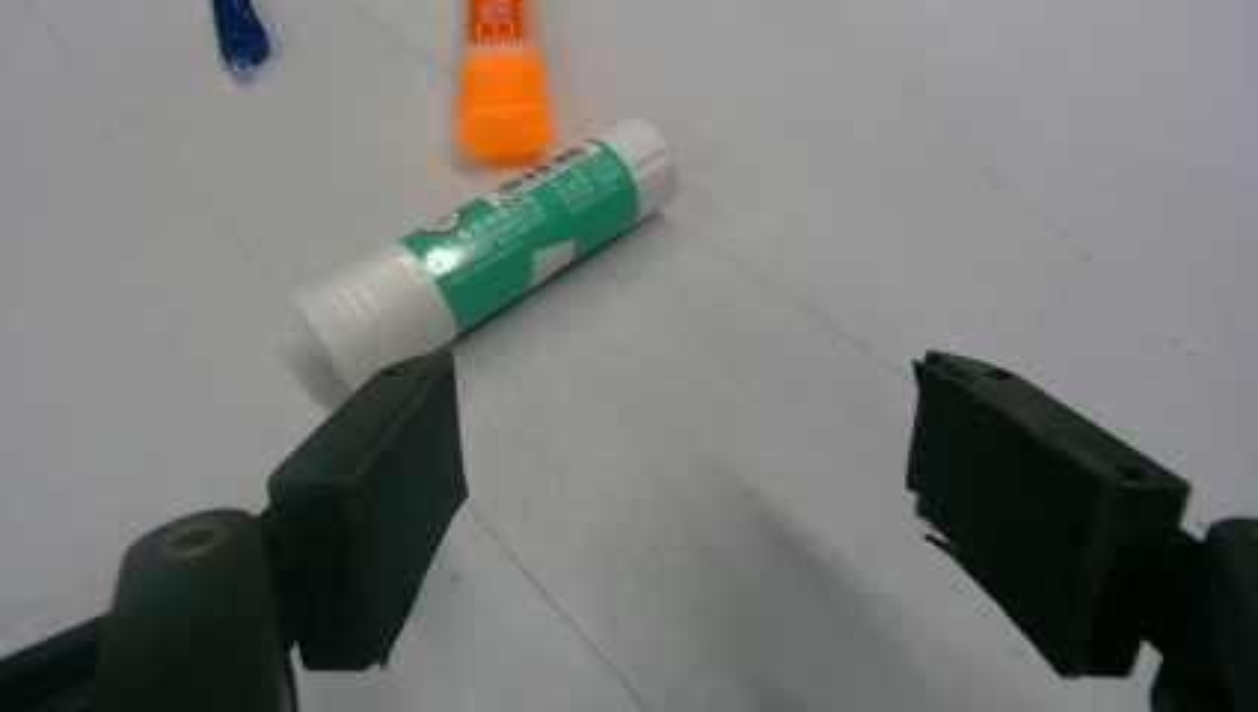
[INFO] sensor-to-glue stick at (390, 307) distance (centimeters): 14
[INFO] the glue stick at (390, 307) actual length (centimeters): 9
